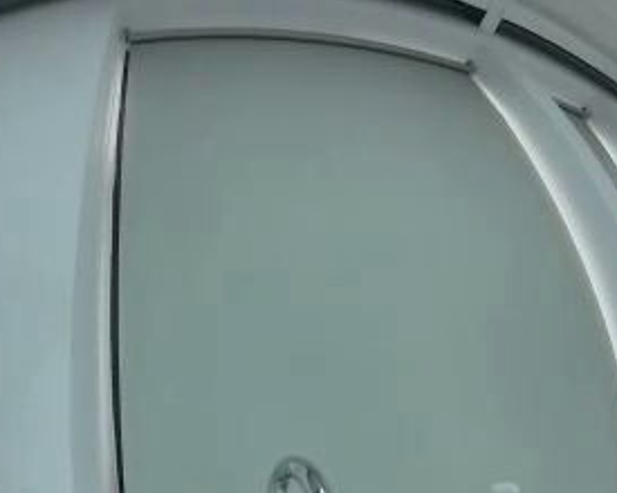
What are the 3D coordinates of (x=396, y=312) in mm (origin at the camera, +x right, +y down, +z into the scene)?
(194, 137, 751)

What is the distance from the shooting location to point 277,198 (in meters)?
0.85

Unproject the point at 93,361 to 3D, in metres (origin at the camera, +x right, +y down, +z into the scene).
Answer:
(-0.362, 0.178, 0.472)

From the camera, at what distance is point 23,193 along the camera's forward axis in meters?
0.52

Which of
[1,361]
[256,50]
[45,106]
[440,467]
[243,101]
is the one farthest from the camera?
[256,50]

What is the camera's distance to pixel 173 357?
0.56 m

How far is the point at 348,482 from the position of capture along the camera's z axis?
1.686 ft

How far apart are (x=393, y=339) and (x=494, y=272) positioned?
411 mm

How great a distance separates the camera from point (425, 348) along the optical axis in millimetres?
721

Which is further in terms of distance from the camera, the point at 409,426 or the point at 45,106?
the point at 45,106

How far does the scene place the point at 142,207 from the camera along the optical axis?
2.434 feet

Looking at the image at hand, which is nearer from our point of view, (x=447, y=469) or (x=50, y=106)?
(x=447, y=469)

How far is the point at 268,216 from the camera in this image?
0.81m

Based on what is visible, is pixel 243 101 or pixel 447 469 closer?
pixel 447 469

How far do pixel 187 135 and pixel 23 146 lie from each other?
1.387ft

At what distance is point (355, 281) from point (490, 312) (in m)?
0.37

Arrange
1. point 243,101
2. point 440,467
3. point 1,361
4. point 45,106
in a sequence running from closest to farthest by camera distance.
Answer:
point 1,361 < point 440,467 < point 45,106 < point 243,101

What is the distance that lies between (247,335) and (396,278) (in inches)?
14.70

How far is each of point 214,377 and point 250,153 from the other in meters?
0.60

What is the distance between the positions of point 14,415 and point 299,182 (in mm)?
791

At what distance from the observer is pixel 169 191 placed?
2.580 ft

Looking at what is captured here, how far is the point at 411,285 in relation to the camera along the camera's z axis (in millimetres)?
806

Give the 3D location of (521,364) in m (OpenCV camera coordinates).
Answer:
(0.545, 0.253, 0.786)
